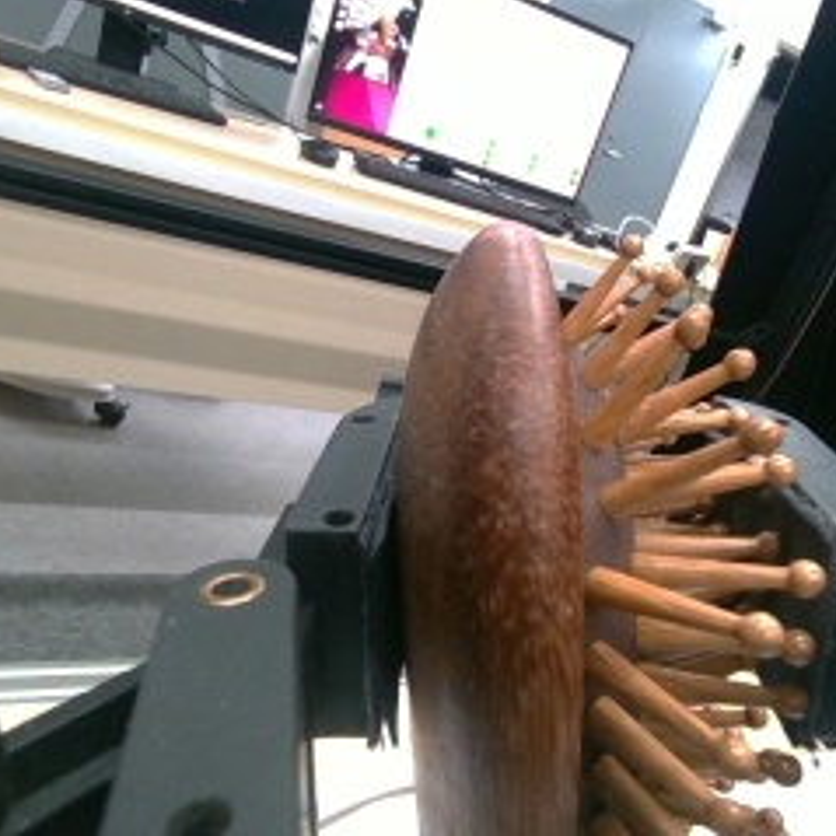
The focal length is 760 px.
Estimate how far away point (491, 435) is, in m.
0.075
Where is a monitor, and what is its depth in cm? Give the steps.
Pixel: (473, 82)
Endpoints: (327, 46), (602, 114)
Size in pixels = √((602 - 327)² + (114 - 46)²) = 283 px
Physical size ≈ 59.2 cm
Distance from the camera = focal length × physical size / size in pixels = 760 × 59.2 / 283 = 159.0 cm
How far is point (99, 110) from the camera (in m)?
1.111
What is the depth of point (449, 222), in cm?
130.3
